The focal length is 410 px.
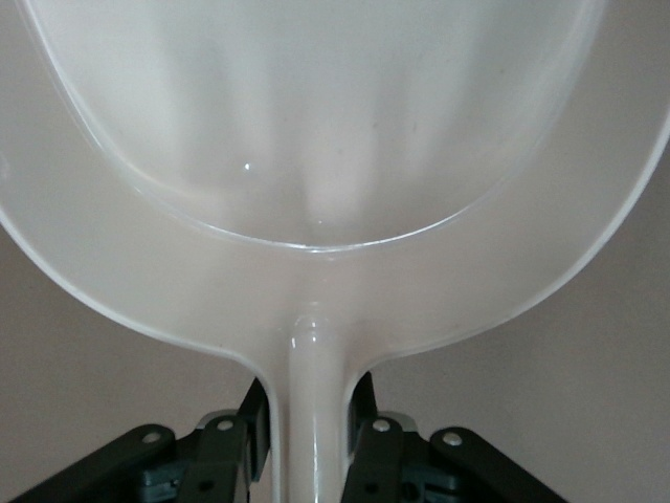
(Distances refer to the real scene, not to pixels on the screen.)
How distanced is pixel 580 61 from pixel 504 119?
0.030 metres

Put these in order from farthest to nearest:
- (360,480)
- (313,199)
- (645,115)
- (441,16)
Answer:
(313,199)
(441,16)
(645,115)
(360,480)

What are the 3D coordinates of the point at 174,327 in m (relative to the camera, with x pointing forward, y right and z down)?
(0.134, -0.055, 0.024)

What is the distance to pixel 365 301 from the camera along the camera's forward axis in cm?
15.7

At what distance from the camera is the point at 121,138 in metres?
0.160

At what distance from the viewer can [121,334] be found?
211mm

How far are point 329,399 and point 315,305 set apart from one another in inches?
1.47

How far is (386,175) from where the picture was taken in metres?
0.167

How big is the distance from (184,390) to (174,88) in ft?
0.516

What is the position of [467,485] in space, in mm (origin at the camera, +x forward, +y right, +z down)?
(98, 31, 56)

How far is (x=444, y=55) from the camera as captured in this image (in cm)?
14.7

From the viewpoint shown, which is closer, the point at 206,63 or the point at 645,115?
the point at 645,115

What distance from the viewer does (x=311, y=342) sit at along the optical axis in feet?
0.472

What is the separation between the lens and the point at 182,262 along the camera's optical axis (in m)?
0.157

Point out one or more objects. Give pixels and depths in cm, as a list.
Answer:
- beige dustpan (314, 157): 16.5 cm

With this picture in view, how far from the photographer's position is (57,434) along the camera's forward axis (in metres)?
0.238

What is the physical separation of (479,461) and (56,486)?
9.9 centimetres

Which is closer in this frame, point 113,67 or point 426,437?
point 113,67
